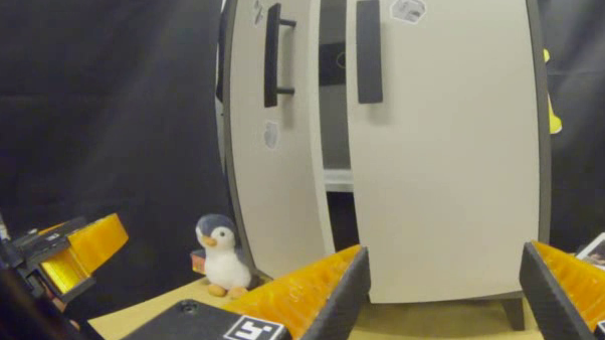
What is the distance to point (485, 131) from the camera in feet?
1.147

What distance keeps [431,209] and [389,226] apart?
0.201 feet

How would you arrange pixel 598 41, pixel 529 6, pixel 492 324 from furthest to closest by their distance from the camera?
pixel 598 41, pixel 492 324, pixel 529 6

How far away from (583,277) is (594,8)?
38.70 inches

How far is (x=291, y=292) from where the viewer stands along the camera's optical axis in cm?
12.2

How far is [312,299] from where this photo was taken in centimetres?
11.6

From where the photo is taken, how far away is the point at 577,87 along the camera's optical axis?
23.58 inches

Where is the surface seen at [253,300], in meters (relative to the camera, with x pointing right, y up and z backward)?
(-0.023, -0.055, -0.114)

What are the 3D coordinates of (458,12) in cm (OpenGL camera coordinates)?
(18.8, 23.2, -33.2)

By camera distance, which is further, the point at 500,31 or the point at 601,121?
the point at 601,121

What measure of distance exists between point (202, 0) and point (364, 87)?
0.994 metres

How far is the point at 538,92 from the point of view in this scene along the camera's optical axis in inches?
12.50

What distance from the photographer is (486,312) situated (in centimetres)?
48.6

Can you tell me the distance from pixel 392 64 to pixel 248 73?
27.1 centimetres

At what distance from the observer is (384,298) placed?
423 millimetres

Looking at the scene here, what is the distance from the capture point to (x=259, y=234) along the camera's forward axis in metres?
0.593

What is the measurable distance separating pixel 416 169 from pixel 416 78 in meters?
0.131

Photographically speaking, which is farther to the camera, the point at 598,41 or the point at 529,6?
the point at 598,41

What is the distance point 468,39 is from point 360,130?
195 millimetres

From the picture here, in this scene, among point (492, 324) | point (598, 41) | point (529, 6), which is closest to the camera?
point (529, 6)

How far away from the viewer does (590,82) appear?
1.885 ft

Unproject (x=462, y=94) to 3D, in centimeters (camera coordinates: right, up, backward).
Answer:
(19.6, 10.7, -35.1)

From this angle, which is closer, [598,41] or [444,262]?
[444,262]
